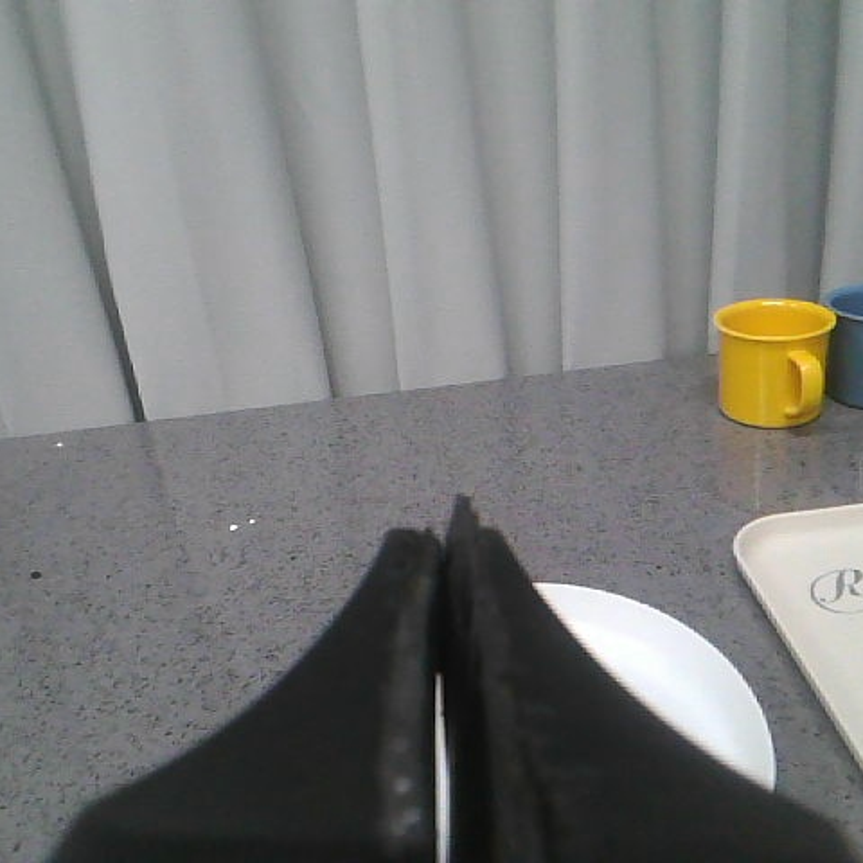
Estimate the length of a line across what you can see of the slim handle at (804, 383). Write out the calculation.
Real span ≈ 4.3 cm
Edges: (803, 413), (807, 350)
Apparent span = √((807 - 803)² + (413 - 350)²) = 63 px
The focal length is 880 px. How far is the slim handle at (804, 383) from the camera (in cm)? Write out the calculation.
Distance from the camera = focal length × real span / apparent span = 880 × 4.3 / 63 = 60.1 cm
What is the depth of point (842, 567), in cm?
45.2
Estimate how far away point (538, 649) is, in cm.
8.2
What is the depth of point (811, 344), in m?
0.571
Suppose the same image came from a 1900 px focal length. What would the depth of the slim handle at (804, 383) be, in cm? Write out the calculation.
Distance from the camera = focal length × real span / apparent span = 1900 × 4.3 / 63 = 129.7 cm
